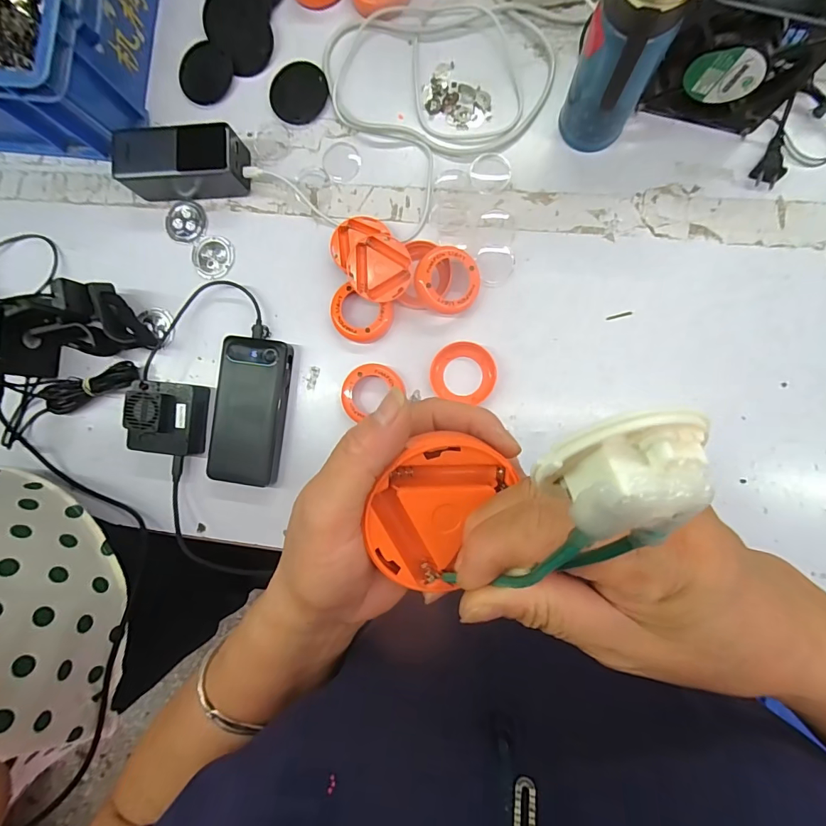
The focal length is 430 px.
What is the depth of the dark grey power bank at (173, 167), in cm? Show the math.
Edge pixels: (111, 167), (251, 158)
Actual size ≈ 15.3 cm
Size in pixels = √((251 - 111)² + (167 - 158)²) = 140 px
Distance = focal length · actual size / size in pixels = 430 · 15.3 / 140 = 47.0 cm
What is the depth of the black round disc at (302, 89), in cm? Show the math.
Edge pixels: (299, 61), (299, 126)
Actual size ≈ 7.2 cm
Size in pixels = 126 - 61 = 65 px
Distance = focal length · actual size / size in pixels = 430 · 7.2 / 65 = 47.6 cm
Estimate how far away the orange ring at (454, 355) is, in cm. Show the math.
Edge pixels: (429, 373), (497, 373)
Actual size ≈ 7.0 cm
Size in pixels = 497 - 429 = 68 px
Distance = focal length · actual size / size in pixels = 430 · 7.0 / 68 = 44.3 cm
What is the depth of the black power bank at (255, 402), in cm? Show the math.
Edge pixels: (259, 338), (240, 484)
Actual size ≈ 16.0 cm
Size in pixels = √((259 - 240)² + (484 - 338)²) = 147 px
Distance = focal length · actual size / size in pixels = 430 · 16.0 / 147 = 46.8 cm
